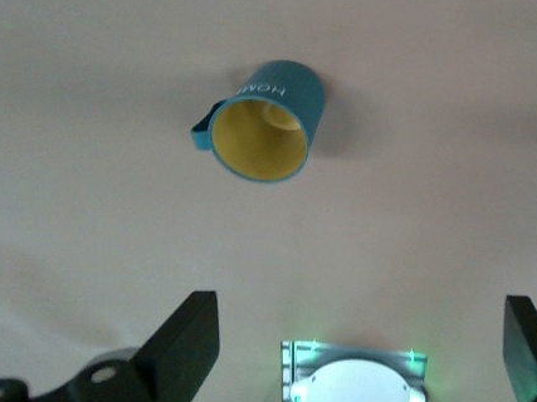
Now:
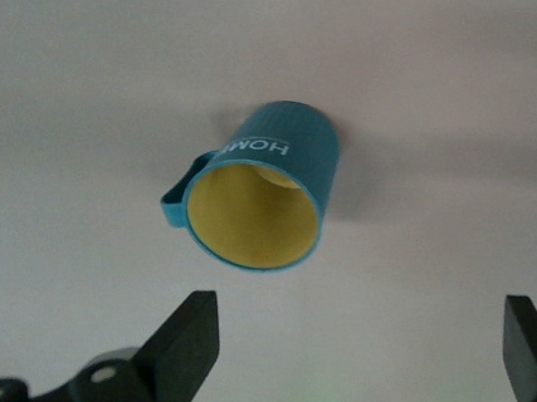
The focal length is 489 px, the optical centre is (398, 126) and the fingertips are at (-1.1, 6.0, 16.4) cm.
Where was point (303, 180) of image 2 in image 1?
[298, 114]
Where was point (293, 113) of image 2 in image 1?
[289, 68]
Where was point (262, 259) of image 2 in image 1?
[265, 173]
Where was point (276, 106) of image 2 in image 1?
[274, 63]
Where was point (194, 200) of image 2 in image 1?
[217, 128]
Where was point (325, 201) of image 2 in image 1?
[313, 131]
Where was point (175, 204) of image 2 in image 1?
[202, 132]
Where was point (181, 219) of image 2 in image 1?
[207, 143]
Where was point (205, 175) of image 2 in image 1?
[225, 108]
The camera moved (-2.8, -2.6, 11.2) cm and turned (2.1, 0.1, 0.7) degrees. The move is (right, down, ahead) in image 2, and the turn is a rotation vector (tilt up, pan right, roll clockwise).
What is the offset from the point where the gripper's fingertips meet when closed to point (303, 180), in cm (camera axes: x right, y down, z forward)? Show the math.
In image 1: (298, 114)
Lens distortion: small
With the camera's turn undone = (298, 114) rotated by (-2.1, -0.1, -0.7) degrees = (297, 133)
Disparity in y = 133 − 180 = -47 px
Pixels from centre = 133 − 126 = 7 px
Depth = (focal length × move down − pixels from centre × move ahead) ÷ disparity = (489 × (-2.6) − 7 × 11.2) ÷ (-47) = (-1271.4 − 78.4) ÷ (-47) = -1349.8 ÷ (-47) = 28.7 cm
Right of the camera = (x − centre x) × depth ÷ focal length = (303 − 398) × 28.7 ÷ 489 = -5.6 cm
Down from the camera = (y − centre y) × depth ÷ focal length = (180 − 126) × 28.7 ÷ 489 = 3.2 cm
From the fingertips = (right, down, depth) − fingertips = (-5.6, 3.2, 28.7) − (-1.1, 6.0, 16.4) = (-4.5, -2.8, 12.3) cm
If I closed now, would that point be between the fingertips? no
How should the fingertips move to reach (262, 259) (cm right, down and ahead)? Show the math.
In image 1: (265, 173)
Lens distortion: small
With the camera's turn undone = (265, 173) rotated by (-2.1, -0.1, -0.7) degrees = (264, 193)
Disparity in y = 193 − 259 = -66 px
Pixels from centre = 193 − 126 = 67 px
Depth = (focal length × move down − pixels from centre × move ahead) ÷ disparity = (489 × (-2.6) − 67 × 11.2) ÷ (-66) = (-1271.4 − 750.4) ÷ (-66) = -2021.8 ÷ (-66) = 30.6 cm
Right of the camera = (x − centre x) × depth ÷ focal length = (262 − 398) × 30.6 ÷ 489 = -8.5 cm
Down from the camera = (y − centre y) × depth ÷ focal length = (259 − 126) × 30.6 ÷ 489 = 8.3 cm
From the fingertips = (right, down, depth) − fingertips = (-8.5, 8.3, 30.6) − (-1.1, 6.0, 16.4) = (-7.4, 2.3, 14.2) cm
If I closed now, would that point be between the fingertips? no
